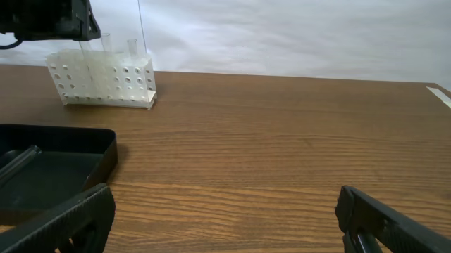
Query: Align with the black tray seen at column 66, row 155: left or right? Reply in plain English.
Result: The answer is left.
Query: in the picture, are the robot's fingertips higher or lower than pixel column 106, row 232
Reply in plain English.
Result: The robot's fingertips are higher in the picture.
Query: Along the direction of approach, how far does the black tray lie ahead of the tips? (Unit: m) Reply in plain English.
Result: Something like 0.172 metres.
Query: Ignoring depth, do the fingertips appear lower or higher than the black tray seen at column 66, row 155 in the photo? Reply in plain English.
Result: In the photo, the fingertips appear lower than the black tray seen at column 66, row 155.
